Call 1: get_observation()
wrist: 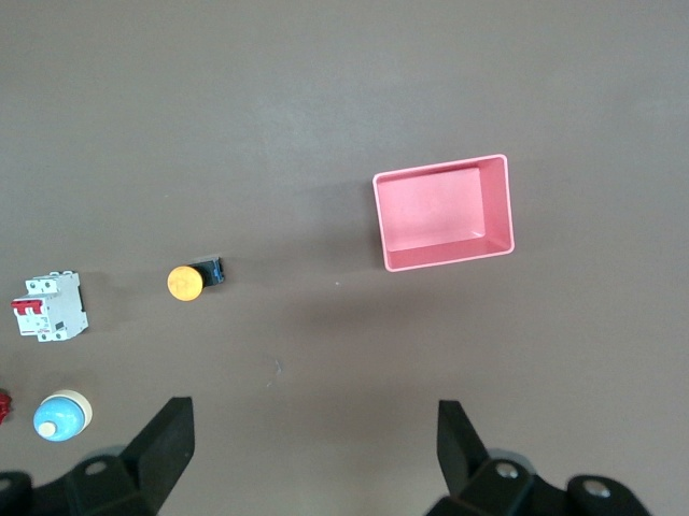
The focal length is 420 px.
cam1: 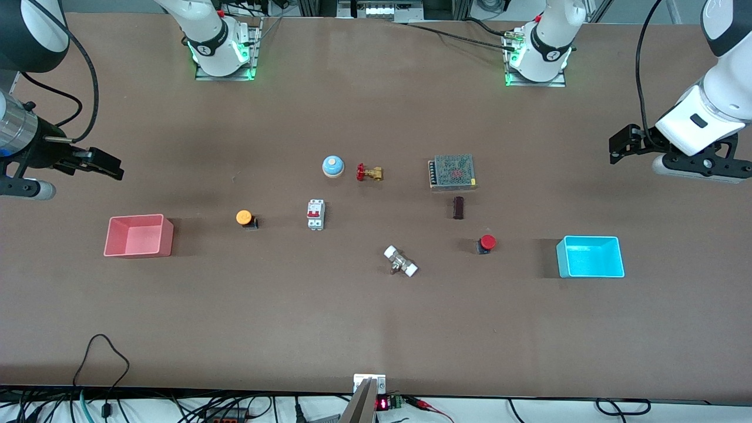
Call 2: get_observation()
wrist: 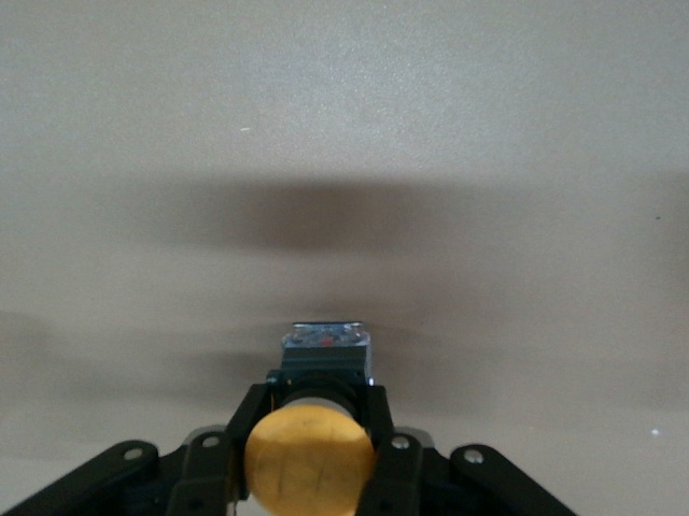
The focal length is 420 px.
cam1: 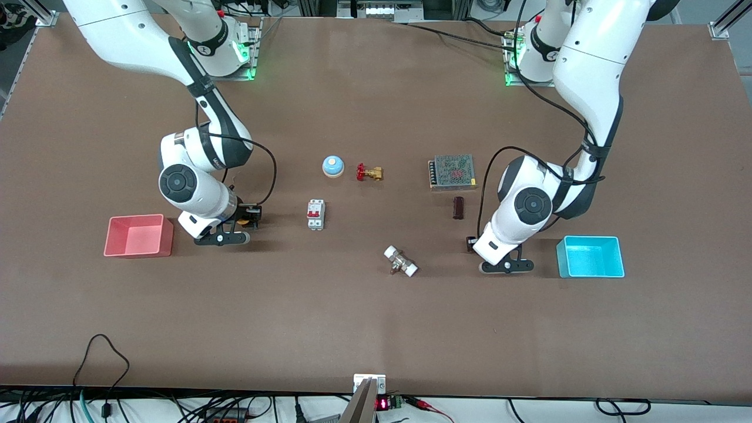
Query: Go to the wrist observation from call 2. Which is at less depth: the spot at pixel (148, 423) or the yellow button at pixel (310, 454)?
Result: yellow button at pixel (310, 454)
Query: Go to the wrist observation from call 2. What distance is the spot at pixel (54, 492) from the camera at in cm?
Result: 9.5
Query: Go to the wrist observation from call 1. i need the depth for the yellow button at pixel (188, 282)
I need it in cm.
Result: 45.2
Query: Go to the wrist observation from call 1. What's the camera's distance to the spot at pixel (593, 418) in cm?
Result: 57.4
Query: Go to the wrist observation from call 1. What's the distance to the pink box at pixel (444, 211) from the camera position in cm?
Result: 51.6
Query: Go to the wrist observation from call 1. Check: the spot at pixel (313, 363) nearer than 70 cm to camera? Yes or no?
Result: yes
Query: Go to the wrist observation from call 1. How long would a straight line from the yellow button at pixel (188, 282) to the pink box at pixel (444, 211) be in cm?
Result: 31.1
